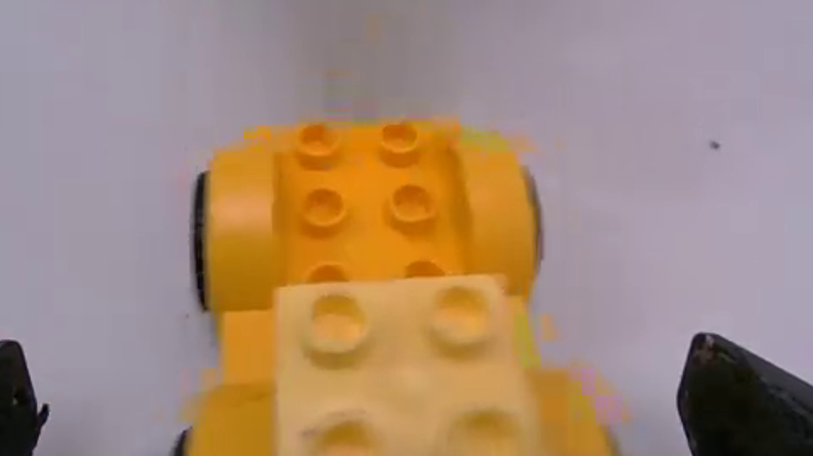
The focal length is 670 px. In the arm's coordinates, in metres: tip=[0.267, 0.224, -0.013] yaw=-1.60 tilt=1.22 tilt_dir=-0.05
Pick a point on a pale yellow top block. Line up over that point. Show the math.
Pale yellow top block: pixel (406, 404)
Going straight down, the gripper lands at: (358, 375)
Error right in the image ≈ 0.005 m
Error up in the image ≈ -0.008 m
Image right, in the arm's axes = (cos(yaw), sin(yaw)) = (cos(-1.60), sin(-1.60)) = (-0.029, -1.000)
Image up, in the arm's axes = (-sin(yaw), cos(yaw)) = (1.000, -0.029)
Move = error right * image right + error up * image up = 0.005 * (-0.029, -1.000) + (-0.008) * (1.000, -0.029) = (-0.008, -0.005) m
Goal = tip + move = (0.267, 0.224) + (-0.008, -0.005) = (0.259, 0.219) m
Distance to move = sqrt((-0.008)^2 + (-0.005)^2) = 0.009 m
Lined up before the move (within 0.02 m)? 0.009 < 0.02, so yes
